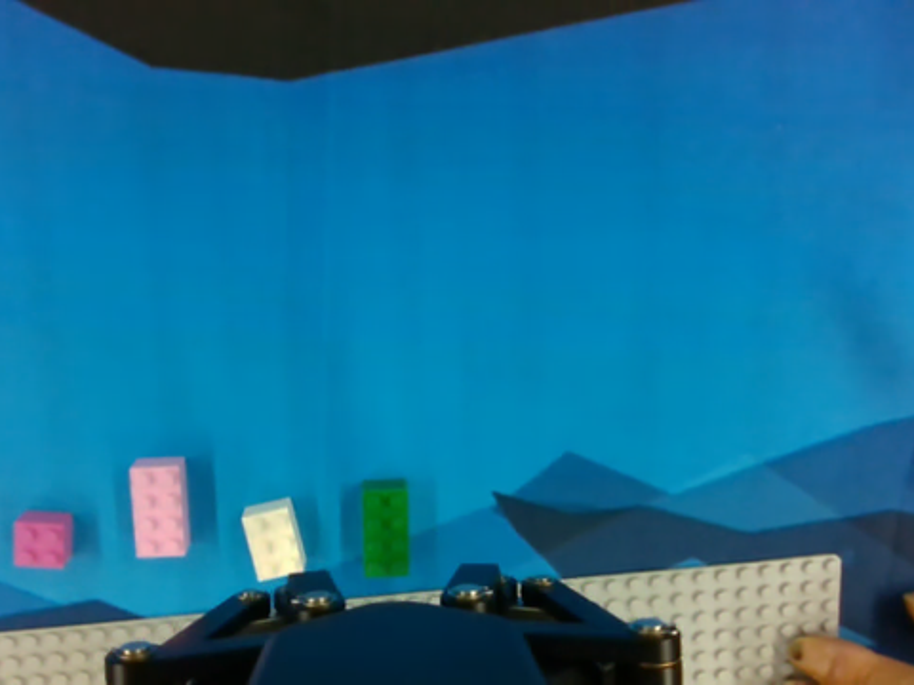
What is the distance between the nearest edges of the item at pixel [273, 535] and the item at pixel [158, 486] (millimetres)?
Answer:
19 millimetres
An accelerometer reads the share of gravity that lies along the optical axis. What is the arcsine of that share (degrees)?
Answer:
78°
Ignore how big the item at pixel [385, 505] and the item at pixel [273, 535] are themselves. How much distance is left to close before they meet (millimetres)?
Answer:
21 millimetres
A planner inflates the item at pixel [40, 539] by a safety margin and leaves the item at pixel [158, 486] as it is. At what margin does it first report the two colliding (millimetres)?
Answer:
23 millimetres
